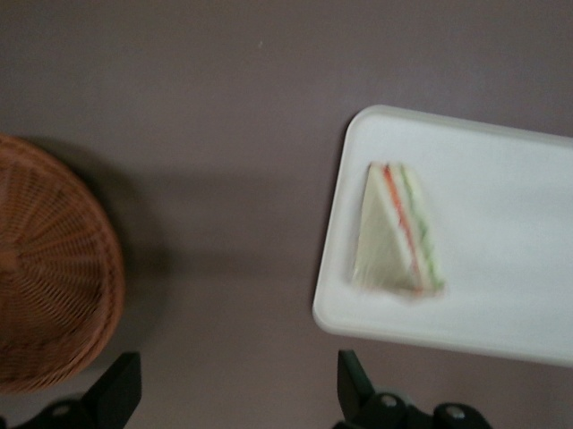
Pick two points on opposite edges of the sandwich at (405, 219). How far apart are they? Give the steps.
Actual span ≈ 14.6 cm
Edges: (397, 293), (412, 170)
Span in the image = √((412 − 397)² + (293 − 170)²) = 124 px
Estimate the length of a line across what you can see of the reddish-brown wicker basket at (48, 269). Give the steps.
Actual span ≈ 24.1 cm
Edges: (62, 164), (62, 380)
Span in the image = 380 − 164 = 216 px
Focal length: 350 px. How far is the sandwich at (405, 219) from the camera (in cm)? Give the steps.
Distance = focal length × actual span ÷ span in the image = 350 × 14.6 ÷ 124 = 41.2 cm
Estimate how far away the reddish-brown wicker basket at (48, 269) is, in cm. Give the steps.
Distance = focal length × actual span ÷ span in the image = 350 × 24.1 ÷ 216 = 39.1 cm
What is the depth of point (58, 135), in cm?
38.6
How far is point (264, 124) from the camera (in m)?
0.386
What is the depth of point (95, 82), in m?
0.377
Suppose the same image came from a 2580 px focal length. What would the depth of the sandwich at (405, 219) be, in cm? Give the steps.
Distance = focal length × actual span ÷ span in the image = 2580 × 14.6 ÷ 124 = 303.8 cm
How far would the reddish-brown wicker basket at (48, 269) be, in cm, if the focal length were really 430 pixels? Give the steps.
Distance = focal length × actual span ÷ span in the image = 430 × 24.1 ÷ 216 = 48.0 cm
